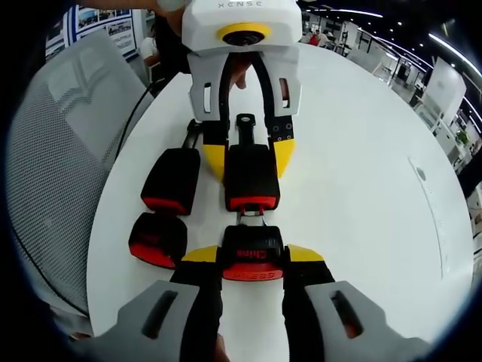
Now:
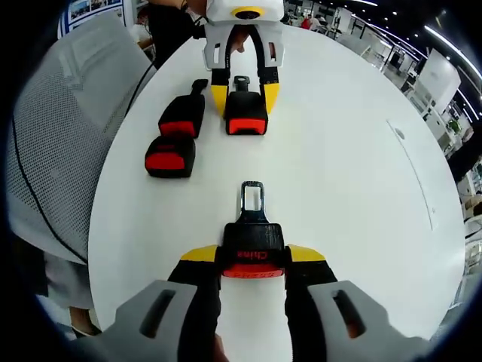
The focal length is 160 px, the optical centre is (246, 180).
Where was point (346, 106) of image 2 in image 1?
[368, 147]
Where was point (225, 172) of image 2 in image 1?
hidden
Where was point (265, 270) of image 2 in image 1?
moved
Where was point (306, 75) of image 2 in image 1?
[322, 108]
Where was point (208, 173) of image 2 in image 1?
hidden
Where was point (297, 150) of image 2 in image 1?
[313, 228]
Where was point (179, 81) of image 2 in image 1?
[175, 119]
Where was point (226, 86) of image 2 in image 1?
[223, 145]
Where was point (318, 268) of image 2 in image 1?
on the gripper
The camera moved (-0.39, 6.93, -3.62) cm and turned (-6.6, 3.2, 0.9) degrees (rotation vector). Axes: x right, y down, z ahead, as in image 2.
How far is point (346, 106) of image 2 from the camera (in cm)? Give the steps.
Same point in image 1: (368, 147)
Lens distortion: too large to triangulate
Depth by eye ≈ 27.6 cm
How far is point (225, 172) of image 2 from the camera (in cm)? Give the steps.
Same point in image 1: hidden, so can't triangulate
Depth by eye ≈ 17.0 cm
